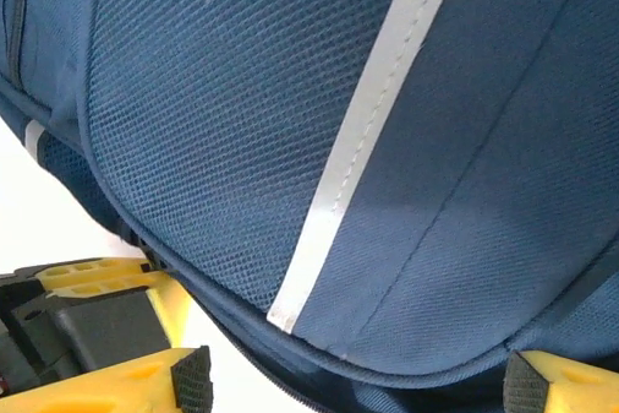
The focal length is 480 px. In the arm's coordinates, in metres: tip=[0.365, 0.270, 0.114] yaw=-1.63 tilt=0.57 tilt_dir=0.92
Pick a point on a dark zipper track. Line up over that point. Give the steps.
Dark zipper track: at (18, 14)
Going straight down, the gripper lands at: (421, 313)
Gap right in the picture ≈ -0.167 m
Gap up in the picture ≈ 0.089 m
Picture right, in the arm's axes = (cos(yaw), sin(yaw)) = (cos(-1.63), sin(-1.63)) = (-0.059, -0.998)
Picture up, in the arm's axes = (-sin(yaw), cos(yaw)) = (0.998, -0.059)
Move = gap right × picture right + gap up × picture up = -0.167 × (-0.059, -0.998) + 0.089 × (0.998, -0.059) = (0.099, 0.161) m
New position = tip + move = (0.365, 0.270) + (0.099, 0.161) = (0.464, 0.431) m
Length of the move = √(0.099² + 0.161²) = 0.189 m
Lined up already (within 0.02 m)? 0.189 ≥ 0.02, so no
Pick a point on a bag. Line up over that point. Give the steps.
Bag: at (423, 142)
Going straight down, the gripper lands at: (421, 313)
Gap right in the picture ≈ 0.003 m
Gap up in the picture ≈ 0.044 m
Picture right, in the arm's axes = (cos(yaw), sin(yaw)) = (cos(-1.63), sin(-1.63)) = (-0.059, -0.998)
Picture up, in the arm's axes = (-sin(yaw), cos(yaw)) = (0.998, -0.059)
Move = gap right × picture right + gap up × picture up = 0.003 × (-0.059, -0.998) + 0.044 × (0.998, -0.059) = (0.044, -0.006) m
New position = tip + move = (0.365, 0.270) + (0.044, -0.006) = (0.409, 0.264) m
Length of the move = √(0.044² + (-0.006)²) = 0.044 m
Lined up already (within 0.02 m)? 0.044 ≥ 0.02, so no
